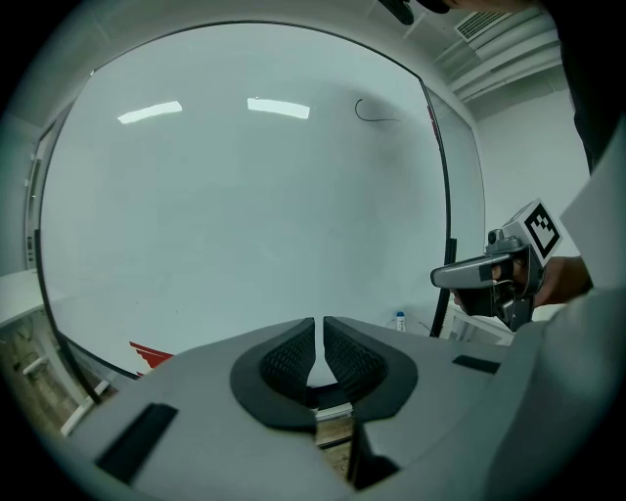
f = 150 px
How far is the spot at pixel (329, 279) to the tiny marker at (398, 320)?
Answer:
about 7.2 inches
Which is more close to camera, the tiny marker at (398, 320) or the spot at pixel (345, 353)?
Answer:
the spot at pixel (345, 353)
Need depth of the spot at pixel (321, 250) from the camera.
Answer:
about 8.4 inches
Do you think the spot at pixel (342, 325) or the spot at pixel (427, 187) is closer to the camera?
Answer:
the spot at pixel (342, 325)
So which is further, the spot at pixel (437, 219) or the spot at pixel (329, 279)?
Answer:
the spot at pixel (437, 219)
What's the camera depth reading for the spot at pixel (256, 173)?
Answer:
about 7.1 inches
